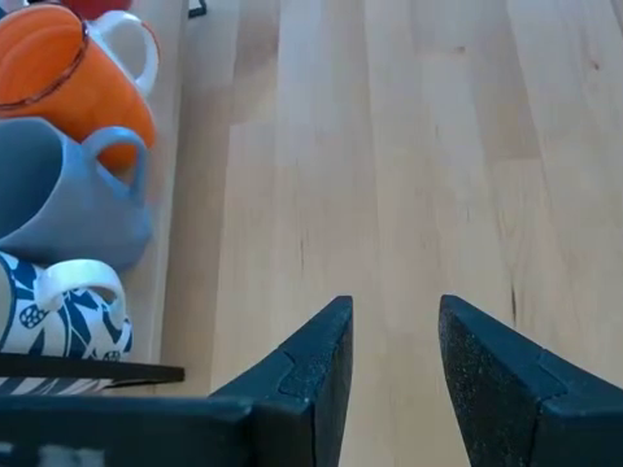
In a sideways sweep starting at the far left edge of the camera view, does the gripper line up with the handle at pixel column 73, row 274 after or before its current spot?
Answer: before
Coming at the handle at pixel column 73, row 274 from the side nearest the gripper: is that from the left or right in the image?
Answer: right
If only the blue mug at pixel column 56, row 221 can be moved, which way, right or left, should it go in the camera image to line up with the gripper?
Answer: right
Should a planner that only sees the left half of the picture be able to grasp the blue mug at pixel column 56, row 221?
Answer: yes
